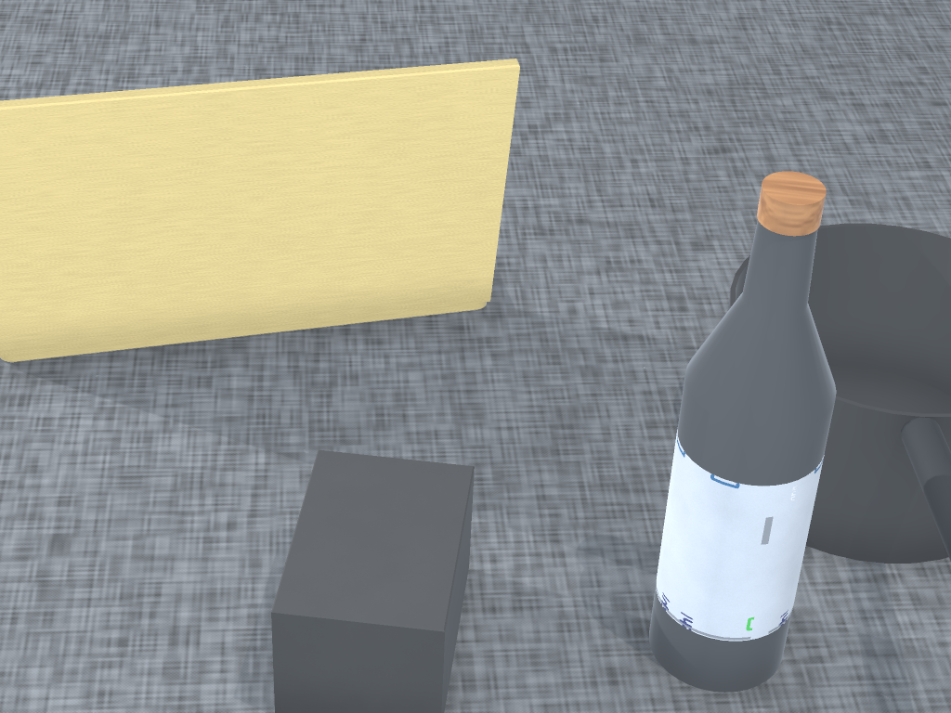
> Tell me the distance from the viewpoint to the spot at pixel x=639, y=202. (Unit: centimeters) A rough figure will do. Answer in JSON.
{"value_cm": 140}
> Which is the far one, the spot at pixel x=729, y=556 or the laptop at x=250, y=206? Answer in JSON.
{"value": "laptop at x=250, y=206"}
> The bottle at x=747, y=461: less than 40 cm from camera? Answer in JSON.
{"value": false}
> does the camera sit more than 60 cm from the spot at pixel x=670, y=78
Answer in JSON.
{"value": true}
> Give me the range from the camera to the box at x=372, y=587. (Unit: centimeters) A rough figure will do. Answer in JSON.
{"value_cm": 94}
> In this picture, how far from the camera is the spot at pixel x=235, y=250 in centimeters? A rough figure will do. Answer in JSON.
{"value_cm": 118}
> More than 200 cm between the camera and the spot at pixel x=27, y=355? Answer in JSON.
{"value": false}
